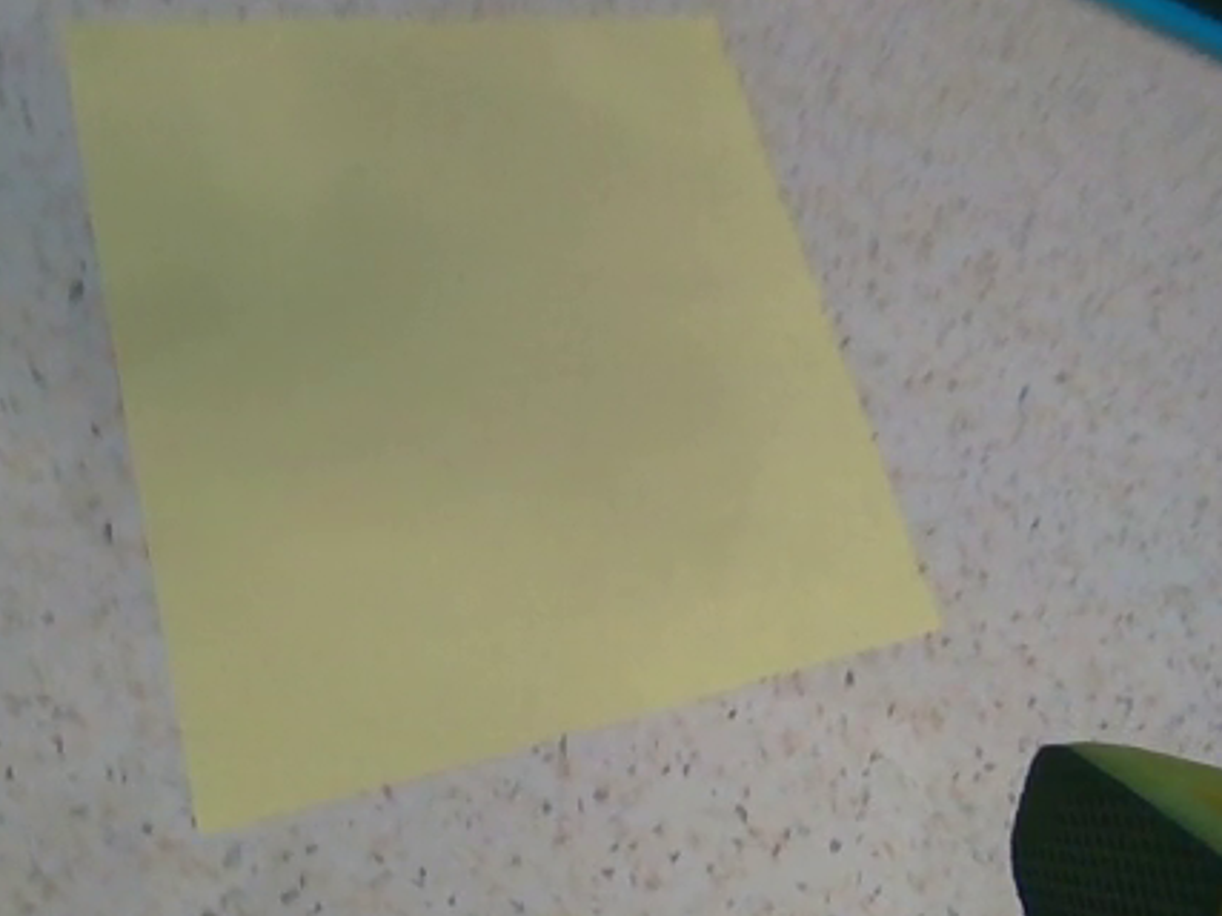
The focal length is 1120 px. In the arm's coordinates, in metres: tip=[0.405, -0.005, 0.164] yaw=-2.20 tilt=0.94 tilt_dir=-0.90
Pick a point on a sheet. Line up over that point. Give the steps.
Sheet: pixel (482, 402)
Spot straight below the gripper: (232, 841)
Offset right in the image: about 0.052 m
Offset up in the image: about 0.102 m
Image right, in the arm's axes = (cos(yaw), sin(yaw)) = (cos(-2.20), sin(-2.20)) = (-0.589, -0.808)
Image up, in the arm's axes = (-sin(yaw), cos(yaw)) = (0.808, -0.589)
Move = offset right * image right + offset up * image up = 0.052 * (-0.589, -0.808) + 0.102 * (0.808, -0.589) = (0.052, -0.102) m
New position = tip + move = (0.405, -0.005) + (0.052, -0.102) = (0.457, -0.107) m
Length of the move = sqrt(0.052^2 + (-0.102)^2) = 0.114 m
Already lined up (within 0.02 m)? 0.114 >= 0.02, so no
